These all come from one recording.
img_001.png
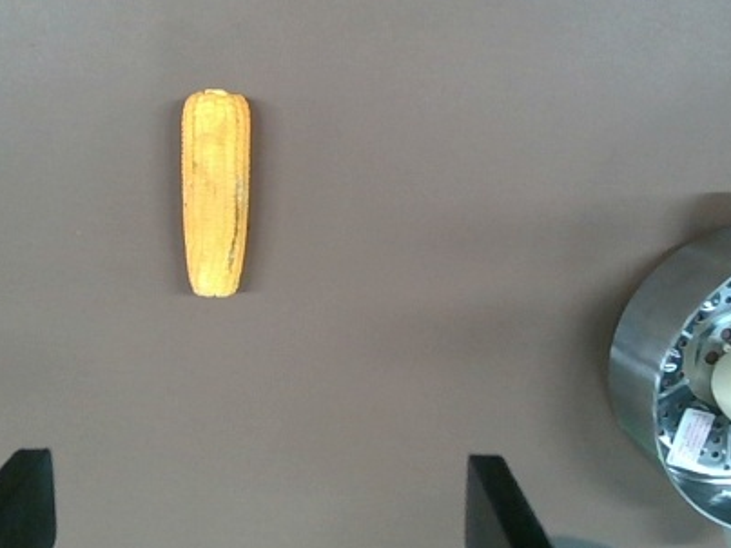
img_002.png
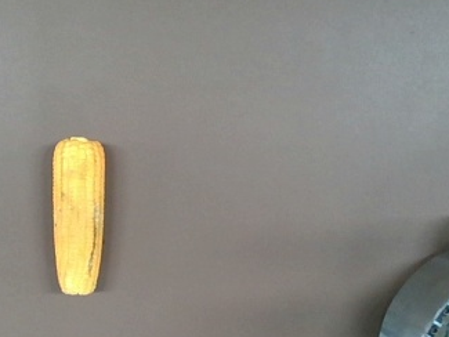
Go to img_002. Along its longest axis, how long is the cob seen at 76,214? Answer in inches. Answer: 6.1
